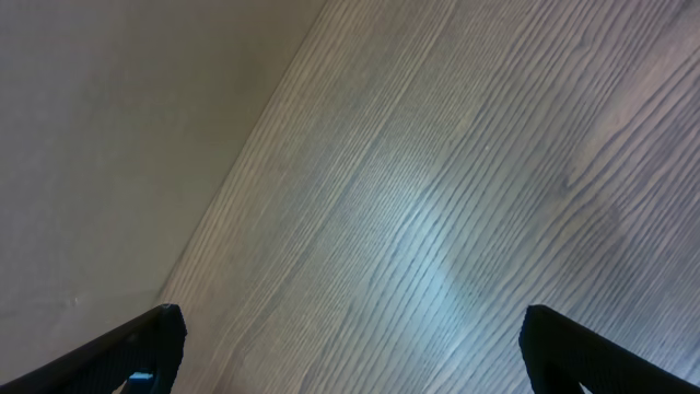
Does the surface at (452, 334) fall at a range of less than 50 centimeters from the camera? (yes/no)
Yes
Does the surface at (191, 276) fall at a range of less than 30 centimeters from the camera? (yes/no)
No
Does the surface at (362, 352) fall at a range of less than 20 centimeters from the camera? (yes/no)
No
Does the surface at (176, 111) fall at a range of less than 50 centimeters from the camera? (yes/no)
Yes
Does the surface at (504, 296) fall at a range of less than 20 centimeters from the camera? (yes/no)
No
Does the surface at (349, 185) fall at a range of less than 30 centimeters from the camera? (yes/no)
No
